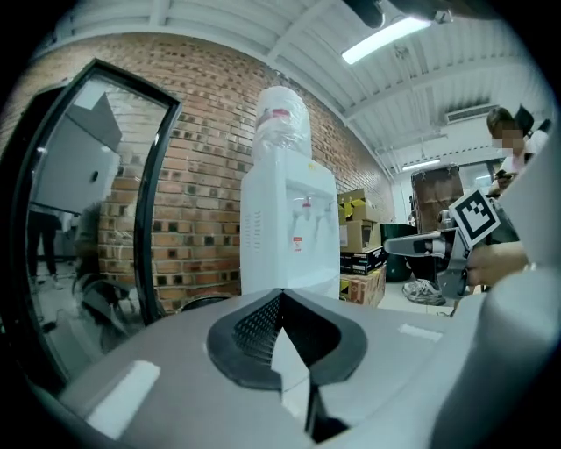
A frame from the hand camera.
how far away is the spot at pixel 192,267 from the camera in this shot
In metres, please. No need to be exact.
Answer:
0.53 metres from the camera.
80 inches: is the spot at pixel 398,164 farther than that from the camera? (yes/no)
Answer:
yes
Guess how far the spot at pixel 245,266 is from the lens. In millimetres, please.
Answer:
That's 466 millimetres.
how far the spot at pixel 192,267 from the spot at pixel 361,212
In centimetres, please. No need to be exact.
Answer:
About 107 centimetres, straight-line.
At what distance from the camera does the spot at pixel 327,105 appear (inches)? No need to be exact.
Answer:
It's about 64 inches away.
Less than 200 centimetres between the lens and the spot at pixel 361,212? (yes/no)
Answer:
yes
